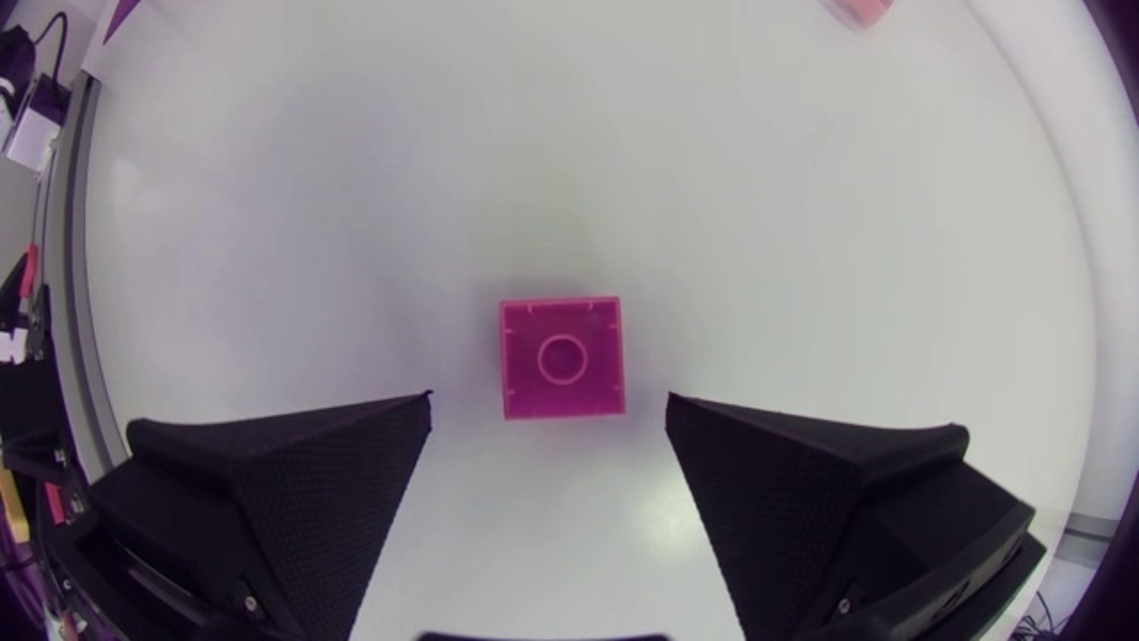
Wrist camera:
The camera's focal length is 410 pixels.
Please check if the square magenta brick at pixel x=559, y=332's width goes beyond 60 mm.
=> no
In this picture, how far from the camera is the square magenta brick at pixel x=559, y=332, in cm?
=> 10.9 cm or so.
